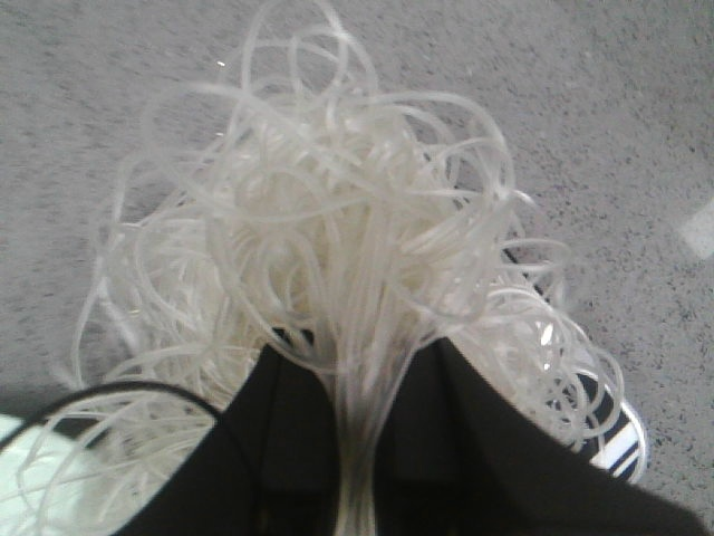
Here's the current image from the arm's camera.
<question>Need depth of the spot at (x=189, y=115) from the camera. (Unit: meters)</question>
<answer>0.275</answer>
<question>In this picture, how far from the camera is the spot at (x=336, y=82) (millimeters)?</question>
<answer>283</answer>
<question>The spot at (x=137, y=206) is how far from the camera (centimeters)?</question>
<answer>25.5</answer>
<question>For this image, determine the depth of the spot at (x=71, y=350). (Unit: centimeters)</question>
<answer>23.4</answer>
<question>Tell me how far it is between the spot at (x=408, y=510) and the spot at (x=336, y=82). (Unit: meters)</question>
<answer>0.240</answer>
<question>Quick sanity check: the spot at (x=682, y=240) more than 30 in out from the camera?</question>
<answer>No</answer>
